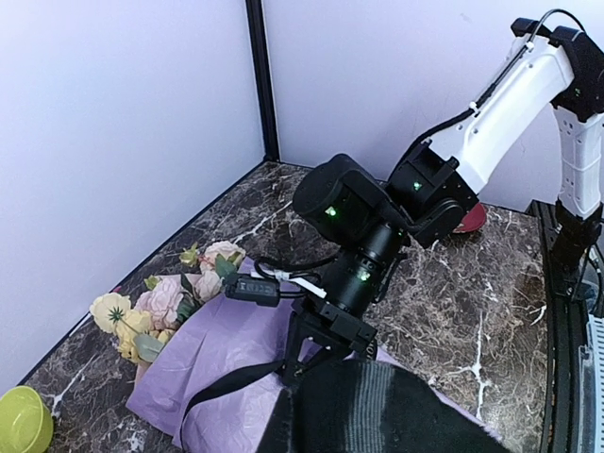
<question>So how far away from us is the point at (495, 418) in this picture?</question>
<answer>29.4 cm</answer>
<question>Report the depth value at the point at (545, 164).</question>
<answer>57.7 cm</answer>
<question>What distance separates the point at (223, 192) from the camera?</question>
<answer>80.3 cm</answer>
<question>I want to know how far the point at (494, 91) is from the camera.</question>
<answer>25.4 cm</answer>
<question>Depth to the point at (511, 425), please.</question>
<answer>28.0 cm</answer>
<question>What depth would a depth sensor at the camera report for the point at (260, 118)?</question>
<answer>87.0 cm</answer>
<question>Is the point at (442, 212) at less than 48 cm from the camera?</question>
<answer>yes</answer>
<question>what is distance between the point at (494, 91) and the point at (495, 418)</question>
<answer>37.1 cm</answer>
